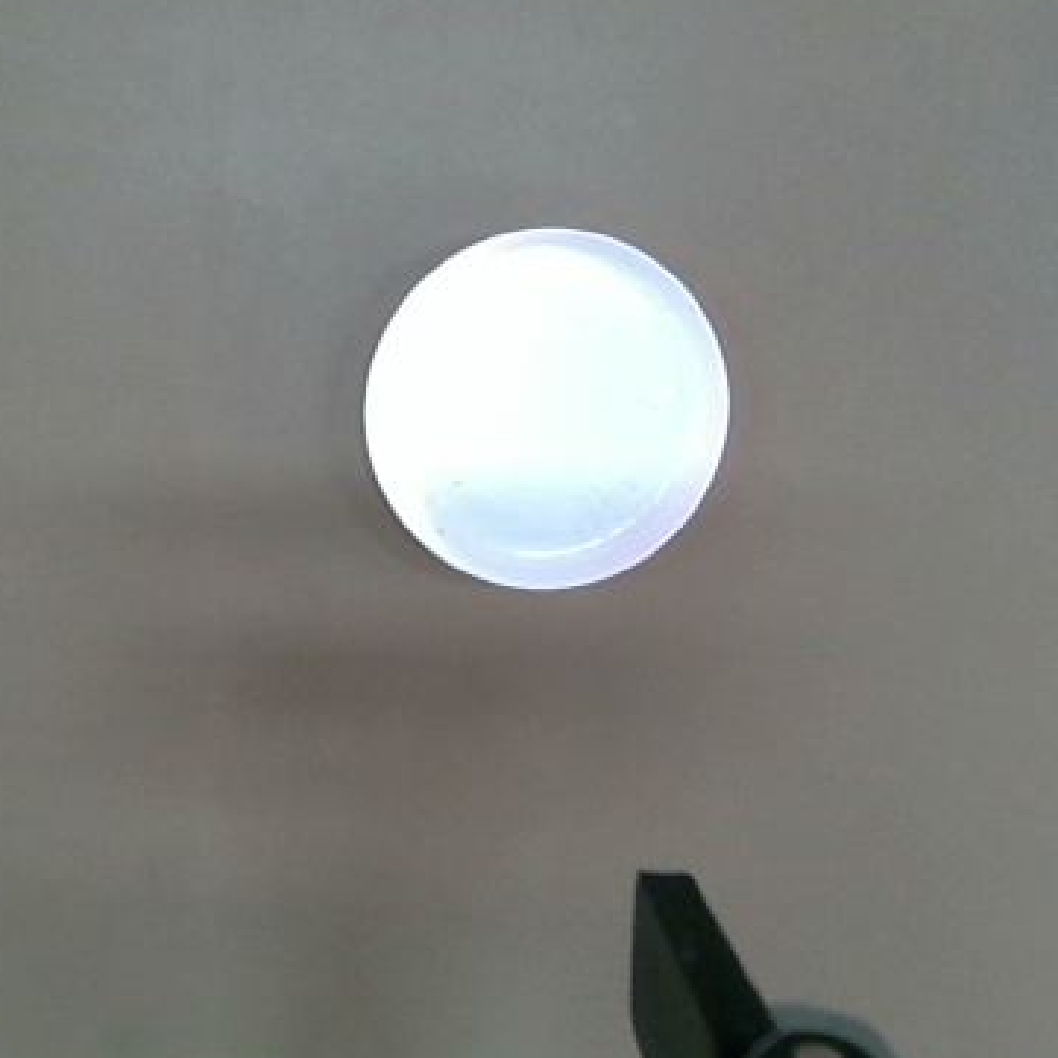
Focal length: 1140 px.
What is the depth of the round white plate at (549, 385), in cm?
58.4
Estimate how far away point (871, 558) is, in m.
0.61
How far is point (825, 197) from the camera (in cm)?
57.7
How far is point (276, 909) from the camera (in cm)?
64.9
